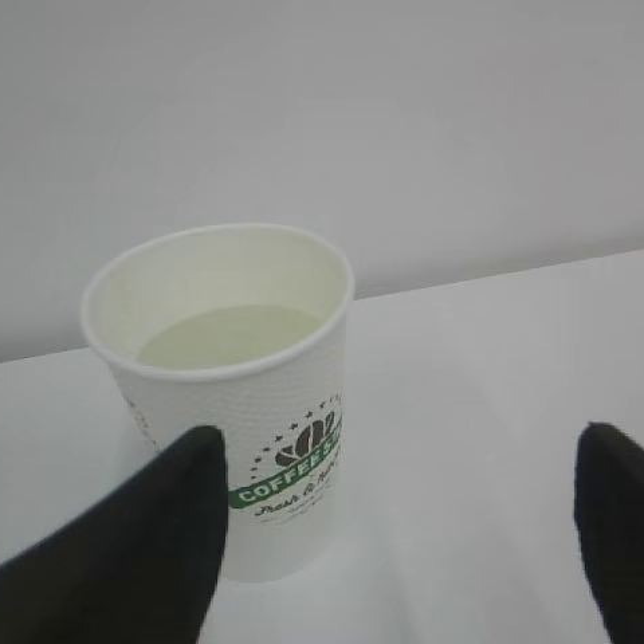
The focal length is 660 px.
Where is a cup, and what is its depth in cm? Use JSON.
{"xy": [235, 404], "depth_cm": 18.9}
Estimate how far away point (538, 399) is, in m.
0.33
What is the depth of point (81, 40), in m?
0.30
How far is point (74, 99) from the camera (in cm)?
31.7
